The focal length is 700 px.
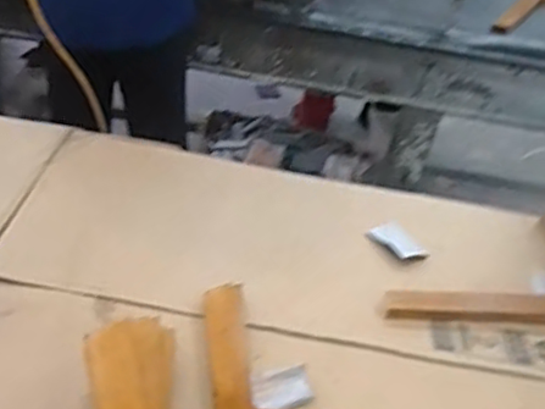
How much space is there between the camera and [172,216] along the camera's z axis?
1364 millimetres

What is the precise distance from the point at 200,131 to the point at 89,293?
58.15 inches

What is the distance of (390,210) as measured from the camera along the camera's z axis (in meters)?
1.45

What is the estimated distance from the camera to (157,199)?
1.40m

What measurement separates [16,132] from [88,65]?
15.88 inches

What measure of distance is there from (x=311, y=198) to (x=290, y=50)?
2.699 feet

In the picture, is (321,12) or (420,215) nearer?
(420,215)

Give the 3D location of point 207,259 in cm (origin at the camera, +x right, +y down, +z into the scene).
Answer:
(-11.9, 10.1, 126.8)

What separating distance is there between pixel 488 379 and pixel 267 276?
407mm

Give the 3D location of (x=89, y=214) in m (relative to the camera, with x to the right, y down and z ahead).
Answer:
(-0.349, 0.019, 1.313)

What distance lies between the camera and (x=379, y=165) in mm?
2374

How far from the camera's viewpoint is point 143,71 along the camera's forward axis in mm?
1933

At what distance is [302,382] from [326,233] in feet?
1.39

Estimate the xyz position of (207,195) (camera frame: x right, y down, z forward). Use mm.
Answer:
(-134, -16, 1442)

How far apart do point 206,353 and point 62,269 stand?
1.031 feet

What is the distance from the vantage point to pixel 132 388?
0.84 meters

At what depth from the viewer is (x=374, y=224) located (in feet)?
4.66

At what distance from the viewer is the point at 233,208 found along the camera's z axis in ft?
4.65

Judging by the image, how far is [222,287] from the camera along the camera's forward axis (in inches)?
46.14
